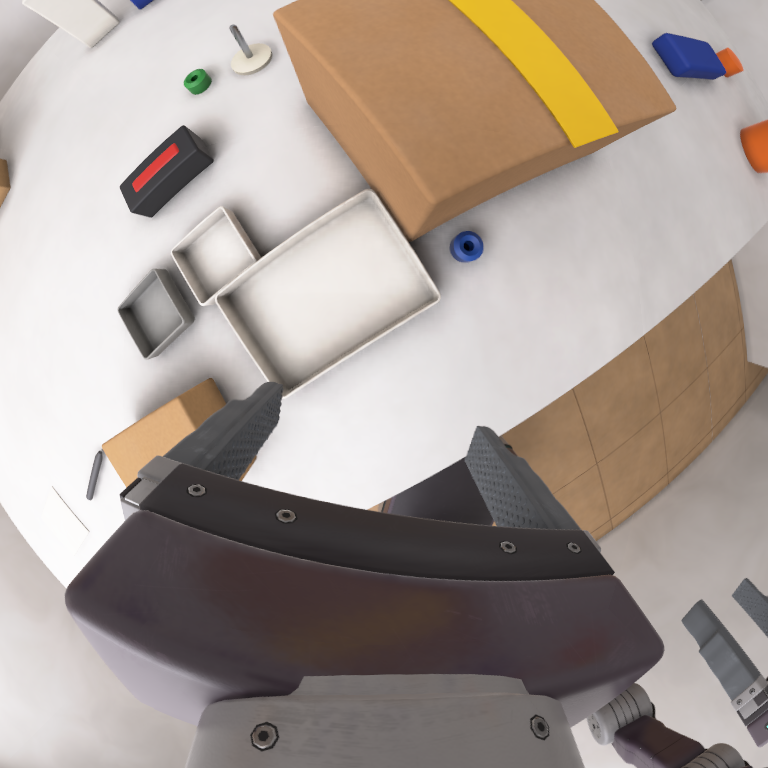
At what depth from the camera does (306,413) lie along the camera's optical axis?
1.382 feet

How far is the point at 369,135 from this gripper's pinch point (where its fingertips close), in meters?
0.213

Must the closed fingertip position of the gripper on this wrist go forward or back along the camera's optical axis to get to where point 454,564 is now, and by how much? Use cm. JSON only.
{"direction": "back", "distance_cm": 12.5}

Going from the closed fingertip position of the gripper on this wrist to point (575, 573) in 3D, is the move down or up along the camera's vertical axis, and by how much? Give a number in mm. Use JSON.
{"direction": "down", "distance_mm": 21}

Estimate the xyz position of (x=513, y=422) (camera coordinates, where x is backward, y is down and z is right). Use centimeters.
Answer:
(-43.2, 5.3, 17.8)

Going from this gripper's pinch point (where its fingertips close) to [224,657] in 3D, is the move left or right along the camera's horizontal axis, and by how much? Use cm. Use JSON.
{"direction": "left", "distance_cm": 1.7}

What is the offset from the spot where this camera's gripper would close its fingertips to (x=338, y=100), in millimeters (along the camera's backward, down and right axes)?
(-15, -254, -34)

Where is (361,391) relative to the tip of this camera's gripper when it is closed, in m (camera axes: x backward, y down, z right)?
(-0.231, -0.014, -0.025)

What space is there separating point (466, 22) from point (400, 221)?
21.8cm

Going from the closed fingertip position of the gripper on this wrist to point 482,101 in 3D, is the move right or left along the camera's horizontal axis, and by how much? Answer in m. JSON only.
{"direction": "right", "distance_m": 0.074}

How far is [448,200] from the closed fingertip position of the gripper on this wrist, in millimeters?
160

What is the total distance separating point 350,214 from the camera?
0.353 meters

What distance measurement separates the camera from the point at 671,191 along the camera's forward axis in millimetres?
335

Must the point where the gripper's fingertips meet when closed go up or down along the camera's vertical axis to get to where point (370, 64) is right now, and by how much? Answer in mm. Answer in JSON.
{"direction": "up", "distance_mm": 254}

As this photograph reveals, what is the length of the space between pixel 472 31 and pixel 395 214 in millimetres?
207

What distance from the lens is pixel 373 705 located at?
2.4cm

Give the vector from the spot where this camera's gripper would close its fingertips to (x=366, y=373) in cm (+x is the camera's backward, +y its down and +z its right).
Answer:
(-22.4, -3.6, -1.8)

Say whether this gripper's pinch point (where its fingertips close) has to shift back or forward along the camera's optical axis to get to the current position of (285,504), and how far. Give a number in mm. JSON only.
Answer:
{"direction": "back", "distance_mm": 117}

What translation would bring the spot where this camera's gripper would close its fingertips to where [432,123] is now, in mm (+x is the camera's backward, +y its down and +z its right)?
(7, -201, 37)

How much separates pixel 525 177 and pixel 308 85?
0.250m
